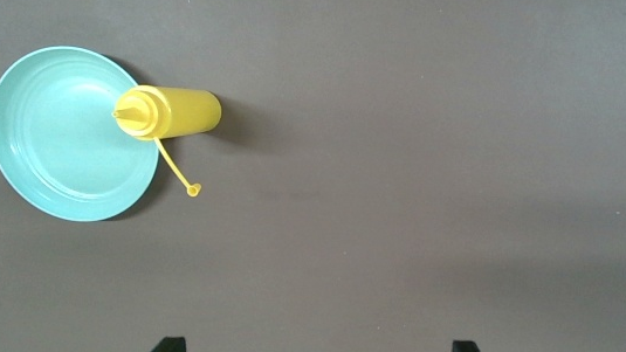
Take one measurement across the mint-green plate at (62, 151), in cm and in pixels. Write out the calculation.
Physical span ≈ 19.8 cm
Opposite edges: (42, 49), (96, 219)
Span in the image = √((96 - 42)² + (219 - 49)²) = 178 px
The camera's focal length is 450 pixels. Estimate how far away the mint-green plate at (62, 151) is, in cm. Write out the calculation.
Depth = focal length · physical span / span in the image = 450 · 19.8 / 178 = 50.1 cm
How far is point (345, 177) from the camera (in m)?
0.527
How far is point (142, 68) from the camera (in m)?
0.516
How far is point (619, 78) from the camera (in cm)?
49.3
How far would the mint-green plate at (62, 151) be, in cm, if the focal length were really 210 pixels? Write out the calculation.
Depth = focal length · physical span / span in the image = 210 · 19.8 / 178 = 23.4 cm
